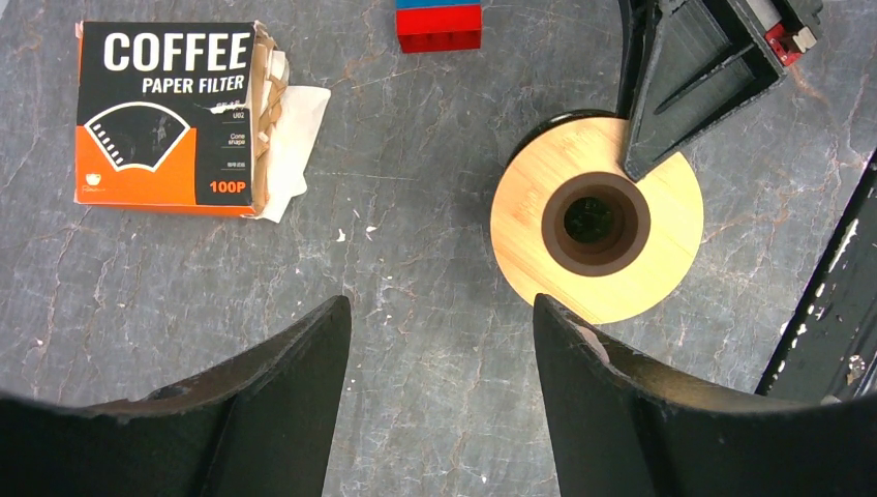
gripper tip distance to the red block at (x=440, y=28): 25.7 cm
